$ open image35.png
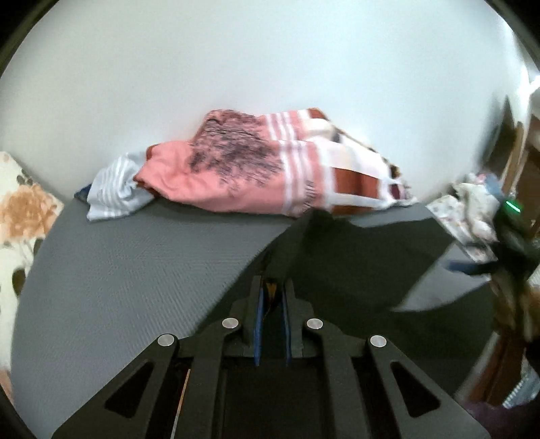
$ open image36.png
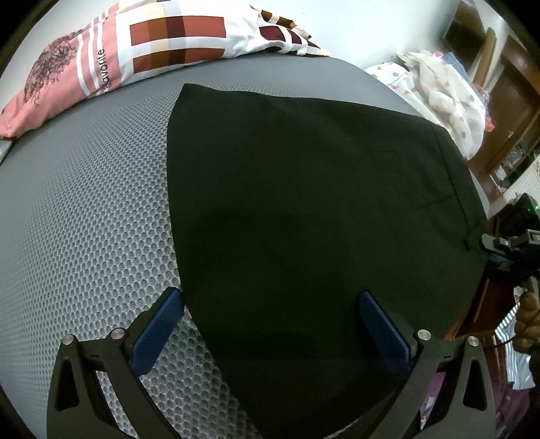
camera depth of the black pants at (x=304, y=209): 14.3 cm
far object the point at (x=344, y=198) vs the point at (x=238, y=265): the point at (x=344, y=198)
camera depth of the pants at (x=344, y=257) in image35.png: 35.2 cm
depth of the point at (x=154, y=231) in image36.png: 12.8 cm
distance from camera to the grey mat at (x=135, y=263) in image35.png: 26.3 cm
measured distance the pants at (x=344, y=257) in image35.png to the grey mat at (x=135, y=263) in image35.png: 34.9 cm
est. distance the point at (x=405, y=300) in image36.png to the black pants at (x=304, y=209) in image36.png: 10.3 cm
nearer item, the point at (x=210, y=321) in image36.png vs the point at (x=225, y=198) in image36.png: the point at (x=210, y=321) in image36.png
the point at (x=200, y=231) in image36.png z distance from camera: 12.8 cm
